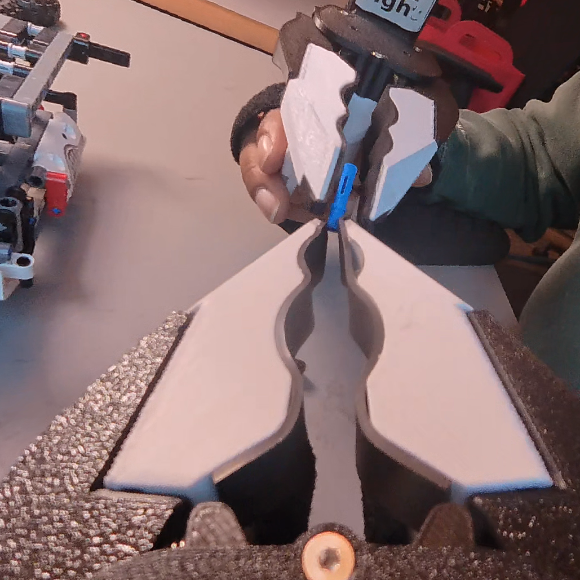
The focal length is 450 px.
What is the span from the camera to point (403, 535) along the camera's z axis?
193mm

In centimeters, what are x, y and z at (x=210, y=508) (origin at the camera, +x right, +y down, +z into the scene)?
(-1.0, 2.9, 6.3)

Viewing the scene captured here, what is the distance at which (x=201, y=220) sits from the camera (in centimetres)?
31.5

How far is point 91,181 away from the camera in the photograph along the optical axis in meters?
0.310

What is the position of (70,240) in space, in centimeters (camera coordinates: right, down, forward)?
(-11.9, -2.8, 26.8)

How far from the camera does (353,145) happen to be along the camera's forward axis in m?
0.242

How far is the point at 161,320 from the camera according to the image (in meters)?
0.245

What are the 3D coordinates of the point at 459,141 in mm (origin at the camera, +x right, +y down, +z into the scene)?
(129, -112, 324)

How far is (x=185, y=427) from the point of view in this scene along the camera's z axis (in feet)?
0.247

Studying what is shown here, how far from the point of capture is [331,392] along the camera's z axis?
0.241m

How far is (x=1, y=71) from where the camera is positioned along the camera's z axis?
0.243 m

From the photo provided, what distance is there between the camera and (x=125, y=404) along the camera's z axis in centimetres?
8.0
